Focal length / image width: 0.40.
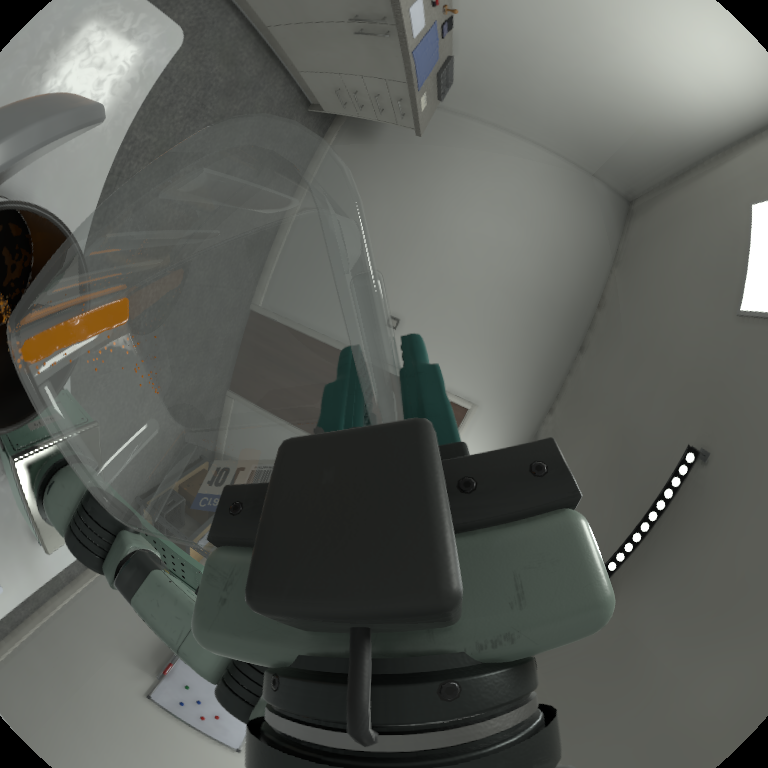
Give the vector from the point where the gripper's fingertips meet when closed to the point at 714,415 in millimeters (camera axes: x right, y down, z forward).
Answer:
(1242, 130, 502)

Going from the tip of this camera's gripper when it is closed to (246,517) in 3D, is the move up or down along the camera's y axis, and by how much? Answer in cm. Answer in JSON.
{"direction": "down", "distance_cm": 4.6}

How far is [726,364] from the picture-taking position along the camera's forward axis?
0.645m

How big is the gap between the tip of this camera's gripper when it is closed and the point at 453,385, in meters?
2.175

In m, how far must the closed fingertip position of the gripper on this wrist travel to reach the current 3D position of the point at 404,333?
2.127

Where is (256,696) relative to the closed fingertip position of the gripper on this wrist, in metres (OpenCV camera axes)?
(-0.121, 0.305, 0.003)

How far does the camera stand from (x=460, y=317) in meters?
2.153

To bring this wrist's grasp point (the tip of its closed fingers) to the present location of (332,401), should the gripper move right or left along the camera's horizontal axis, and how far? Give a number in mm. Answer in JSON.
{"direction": "left", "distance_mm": 21}

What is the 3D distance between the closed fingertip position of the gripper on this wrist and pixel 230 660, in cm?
35.0

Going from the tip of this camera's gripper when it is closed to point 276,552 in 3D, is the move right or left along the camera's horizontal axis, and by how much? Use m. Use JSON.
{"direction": "left", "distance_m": 0.017}

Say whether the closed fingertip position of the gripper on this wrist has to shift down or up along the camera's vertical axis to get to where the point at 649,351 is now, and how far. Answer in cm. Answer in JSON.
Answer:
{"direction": "up", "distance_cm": 16.2}

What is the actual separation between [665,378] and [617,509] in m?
0.656

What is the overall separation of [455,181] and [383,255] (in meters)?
0.824

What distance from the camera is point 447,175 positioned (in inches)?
75.75

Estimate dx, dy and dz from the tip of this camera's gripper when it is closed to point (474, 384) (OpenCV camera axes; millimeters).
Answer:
(681, 15, 2082)

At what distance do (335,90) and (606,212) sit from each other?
2.202 m

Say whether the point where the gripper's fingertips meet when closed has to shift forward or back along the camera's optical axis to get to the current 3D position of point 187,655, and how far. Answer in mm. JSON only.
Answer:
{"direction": "forward", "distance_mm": 29}

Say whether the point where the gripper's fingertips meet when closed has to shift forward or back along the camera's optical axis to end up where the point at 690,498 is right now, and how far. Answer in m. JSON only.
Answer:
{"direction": "forward", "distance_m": 0.490}

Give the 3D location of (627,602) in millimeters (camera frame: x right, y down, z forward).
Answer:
(917, 823, 676)

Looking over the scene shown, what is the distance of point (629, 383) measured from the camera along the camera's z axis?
1300 mm
